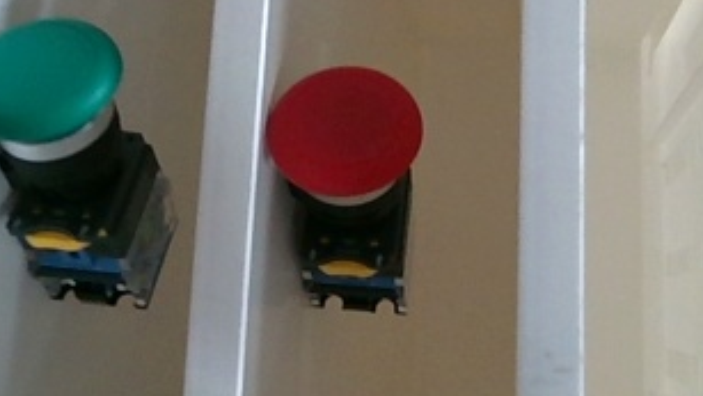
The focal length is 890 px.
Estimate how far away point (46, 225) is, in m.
0.218
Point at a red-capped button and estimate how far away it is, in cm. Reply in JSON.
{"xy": [346, 131], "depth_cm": 21.5}
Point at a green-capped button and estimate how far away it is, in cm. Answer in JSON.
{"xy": [42, 81], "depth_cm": 20.3}
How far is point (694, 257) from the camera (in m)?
0.381
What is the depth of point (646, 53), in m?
0.461
